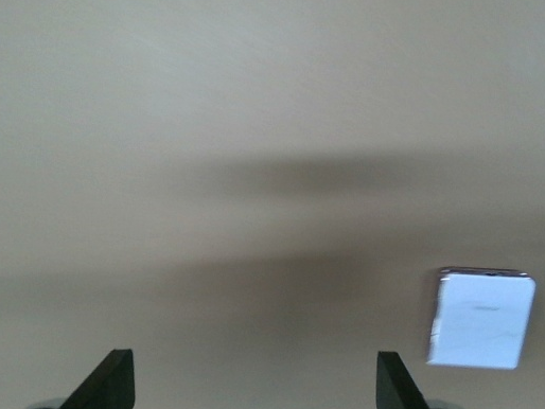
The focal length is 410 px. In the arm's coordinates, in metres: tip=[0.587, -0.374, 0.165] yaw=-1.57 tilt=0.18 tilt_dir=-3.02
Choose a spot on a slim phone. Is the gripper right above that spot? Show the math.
Slim phone: pixel (485, 305)
Where the gripper would land: (263, 227)
Error right in the image ≈ 0.180 m
Error up in the image ≈ -0.069 m
Image right, in the arm's axes = (cos(yaw), sin(yaw)) = (cos(-1.57), sin(-1.57)) = (0.001, -1.000)
Image up, in the arm's axes = (-sin(yaw), cos(yaw)) = (1.000, 0.001)
Move = error right × image right + error up × image up = 0.180 × (0.001, -1.000) + (-0.069) × (1.000, 0.001) = (-0.069, -0.180) m
New position = tip + move = (0.587, -0.374) + (-0.069, -0.180) = (0.518, -0.554) m
Length of the move = √((-0.069)² + (-0.180)²) = 0.193 m
Lined up (within 0.02 m)? 0.193 ≥ 0.02, so no
